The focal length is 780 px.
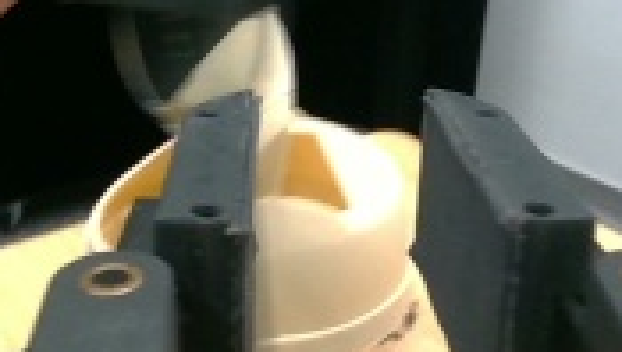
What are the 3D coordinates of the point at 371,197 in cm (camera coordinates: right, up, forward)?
(2.2, -0.7, 29.7)

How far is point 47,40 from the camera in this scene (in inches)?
59.88

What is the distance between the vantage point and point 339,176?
31.8 cm

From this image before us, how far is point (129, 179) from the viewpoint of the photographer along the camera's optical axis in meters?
0.34

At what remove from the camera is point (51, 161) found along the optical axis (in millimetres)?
1635

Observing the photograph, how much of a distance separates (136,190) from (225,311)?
0.872 feet

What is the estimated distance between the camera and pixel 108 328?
63mm

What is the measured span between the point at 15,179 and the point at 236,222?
1.65 meters

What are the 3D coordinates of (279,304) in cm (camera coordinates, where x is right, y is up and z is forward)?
(-1.1, -4.3, 26.7)

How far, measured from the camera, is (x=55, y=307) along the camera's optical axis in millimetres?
65

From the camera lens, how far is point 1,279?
530 mm

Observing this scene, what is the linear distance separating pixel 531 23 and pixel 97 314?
6.236 feet

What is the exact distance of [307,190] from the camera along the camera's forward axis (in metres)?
0.34

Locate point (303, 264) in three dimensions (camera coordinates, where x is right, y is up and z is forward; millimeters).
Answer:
(-3, -29, 266)

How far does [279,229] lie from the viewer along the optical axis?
0.26 m
